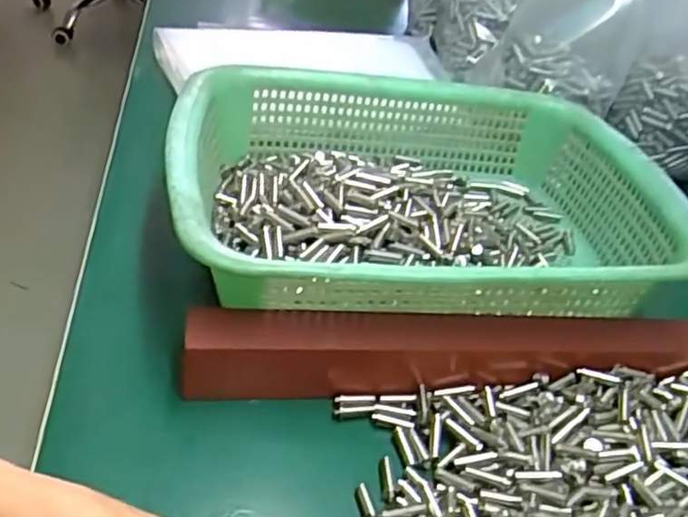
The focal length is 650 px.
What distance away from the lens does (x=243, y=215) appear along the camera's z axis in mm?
379

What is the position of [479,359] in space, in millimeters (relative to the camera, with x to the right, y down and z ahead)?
(73, 54, 350)

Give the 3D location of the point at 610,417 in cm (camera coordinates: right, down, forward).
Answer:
(13.8, 8.3, 33.4)

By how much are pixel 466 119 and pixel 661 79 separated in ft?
0.624

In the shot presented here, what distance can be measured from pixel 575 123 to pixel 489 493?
304mm

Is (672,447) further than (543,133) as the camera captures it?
No

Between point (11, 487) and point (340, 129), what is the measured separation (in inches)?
13.43

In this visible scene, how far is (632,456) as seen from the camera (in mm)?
308

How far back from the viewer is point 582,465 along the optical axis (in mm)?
304

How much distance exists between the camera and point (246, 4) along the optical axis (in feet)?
3.533

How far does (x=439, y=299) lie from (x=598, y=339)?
9.4 centimetres

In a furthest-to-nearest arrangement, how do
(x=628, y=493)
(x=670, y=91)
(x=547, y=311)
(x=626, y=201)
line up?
1. (x=670, y=91)
2. (x=626, y=201)
3. (x=547, y=311)
4. (x=628, y=493)

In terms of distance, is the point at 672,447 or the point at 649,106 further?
the point at 649,106

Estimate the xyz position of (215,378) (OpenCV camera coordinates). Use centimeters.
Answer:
(-6.2, 5.7, 31.6)

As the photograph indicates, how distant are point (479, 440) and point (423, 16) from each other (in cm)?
59.8

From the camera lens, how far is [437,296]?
1.091ft

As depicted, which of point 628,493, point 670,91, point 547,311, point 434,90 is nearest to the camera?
point 628,493

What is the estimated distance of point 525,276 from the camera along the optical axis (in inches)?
12.08

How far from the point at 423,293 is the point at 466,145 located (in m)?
0.209

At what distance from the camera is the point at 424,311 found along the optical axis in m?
0.337

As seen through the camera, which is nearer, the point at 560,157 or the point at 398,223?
the point at 398,223

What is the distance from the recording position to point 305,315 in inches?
12.79

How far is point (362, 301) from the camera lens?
0.327 m
